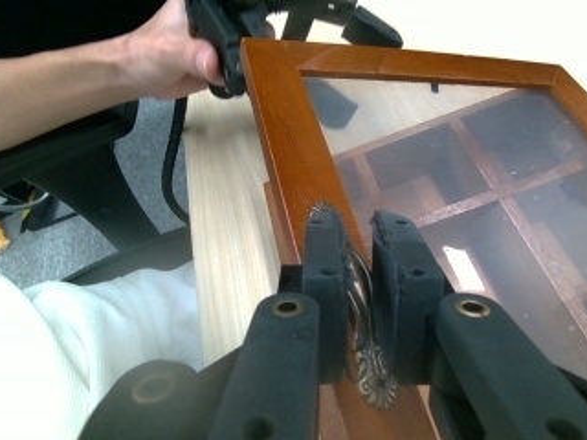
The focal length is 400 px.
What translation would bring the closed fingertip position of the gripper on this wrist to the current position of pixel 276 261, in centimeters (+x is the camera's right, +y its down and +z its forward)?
(-2.9, 2.4, 18.0)

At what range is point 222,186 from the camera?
0.34 metres

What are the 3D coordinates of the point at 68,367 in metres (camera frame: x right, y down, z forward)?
(-0.163, 0.108, 0.300)

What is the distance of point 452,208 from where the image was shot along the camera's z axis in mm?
165

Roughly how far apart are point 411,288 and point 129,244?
1.822ft

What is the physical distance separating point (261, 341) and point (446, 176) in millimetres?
139

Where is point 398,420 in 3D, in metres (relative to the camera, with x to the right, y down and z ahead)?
(0.023, 0.044, 0.086)

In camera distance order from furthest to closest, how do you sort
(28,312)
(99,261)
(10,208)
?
(10,208) → (99,261) → (28,312)

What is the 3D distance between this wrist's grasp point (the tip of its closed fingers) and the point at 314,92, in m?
0.10

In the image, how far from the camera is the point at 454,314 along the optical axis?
0.221 ft

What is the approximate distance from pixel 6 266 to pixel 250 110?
138.1 centimetres

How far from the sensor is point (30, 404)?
280mm

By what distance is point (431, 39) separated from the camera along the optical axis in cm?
36.1

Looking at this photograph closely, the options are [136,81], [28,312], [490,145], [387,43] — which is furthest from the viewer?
[28,312]

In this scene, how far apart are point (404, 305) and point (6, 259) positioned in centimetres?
165.9

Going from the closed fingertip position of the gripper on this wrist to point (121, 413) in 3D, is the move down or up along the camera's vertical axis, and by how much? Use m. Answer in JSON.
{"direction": "down", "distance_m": 0.019}

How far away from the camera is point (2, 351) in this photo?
0.983ft

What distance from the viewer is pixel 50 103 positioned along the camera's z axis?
0.33 metres

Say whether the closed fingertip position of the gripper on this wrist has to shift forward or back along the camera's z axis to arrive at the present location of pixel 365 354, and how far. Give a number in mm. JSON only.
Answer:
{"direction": "back", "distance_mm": 22}

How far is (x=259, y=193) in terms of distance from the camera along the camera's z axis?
1.075 ft

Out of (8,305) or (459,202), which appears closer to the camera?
(459,202)

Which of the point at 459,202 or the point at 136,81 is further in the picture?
the point at 136,81

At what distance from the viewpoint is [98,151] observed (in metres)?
0.43

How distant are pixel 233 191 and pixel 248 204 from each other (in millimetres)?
21

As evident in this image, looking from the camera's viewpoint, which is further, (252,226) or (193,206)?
(193,206)

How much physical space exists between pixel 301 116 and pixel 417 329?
0.11 meters

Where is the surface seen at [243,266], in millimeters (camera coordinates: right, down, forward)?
(-37, 35, 298)
